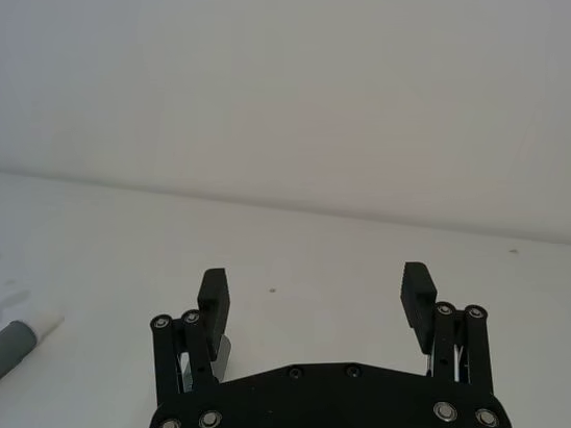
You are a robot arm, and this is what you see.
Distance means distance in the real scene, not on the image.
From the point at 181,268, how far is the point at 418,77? 301 millimetres
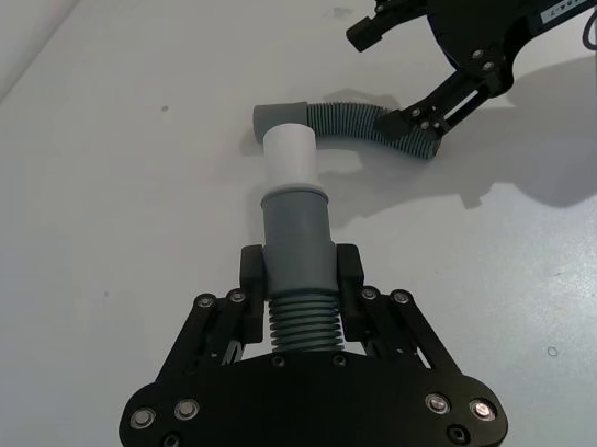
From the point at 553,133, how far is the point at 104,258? 337 millimetres
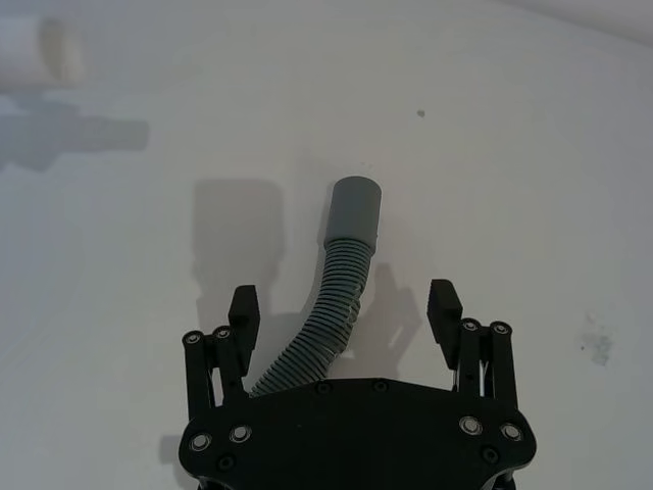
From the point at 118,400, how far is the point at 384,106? 250 millimetres
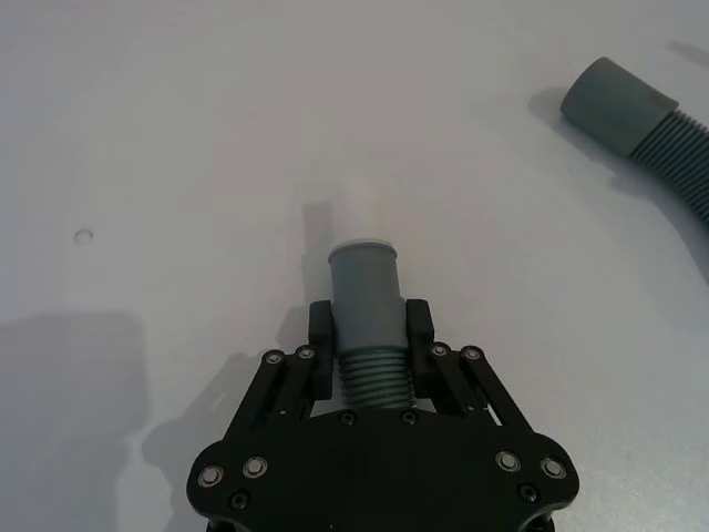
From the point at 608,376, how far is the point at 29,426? 220 millimetres
